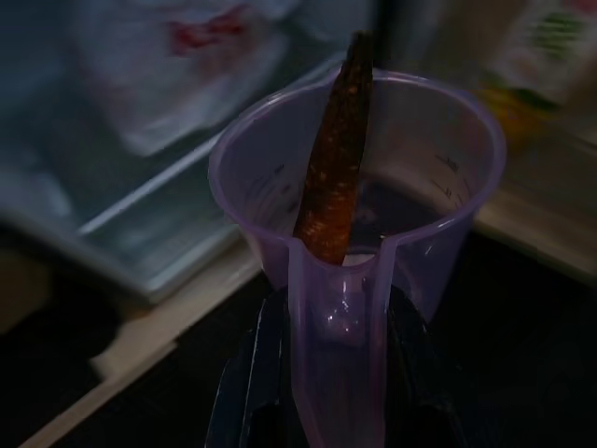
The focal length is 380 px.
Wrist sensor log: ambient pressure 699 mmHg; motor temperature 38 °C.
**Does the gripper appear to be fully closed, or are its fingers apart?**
Its fingers are apart

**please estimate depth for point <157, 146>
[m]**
~0.433 meters

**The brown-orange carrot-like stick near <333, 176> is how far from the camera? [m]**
~0.120 meters

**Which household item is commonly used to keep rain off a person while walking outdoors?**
An umbrella

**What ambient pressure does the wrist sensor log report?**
The log reports an ambient pressure of 699 mmHg.

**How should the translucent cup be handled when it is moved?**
It should be kept upright and gripped gently so that its contents do not tip out.

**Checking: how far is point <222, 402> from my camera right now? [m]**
~0.068 meters

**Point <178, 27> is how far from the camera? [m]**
~0.385 meters

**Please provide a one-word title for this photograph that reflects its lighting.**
Dimness

